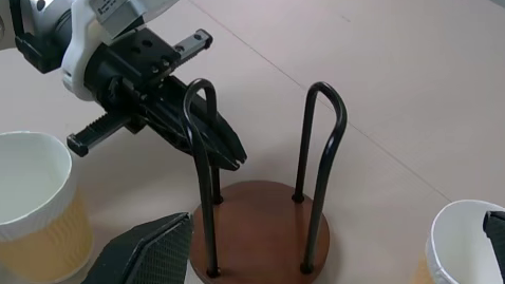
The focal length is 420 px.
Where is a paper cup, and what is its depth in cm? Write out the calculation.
Position in the image: (2, 167)
Edges: (27, 132), (27, 280)
Size in the image = 280 - 132 = 148 px
Actual size ~ 9.5 cm
Depth = focal length * actual size / size in the image = 420 * 9.5 / 148 = 27.0 cm
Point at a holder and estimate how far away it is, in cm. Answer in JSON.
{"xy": [268, 253], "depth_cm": 30.7}
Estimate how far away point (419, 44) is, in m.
0.54
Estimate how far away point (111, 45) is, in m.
0.25
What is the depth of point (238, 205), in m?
0.33
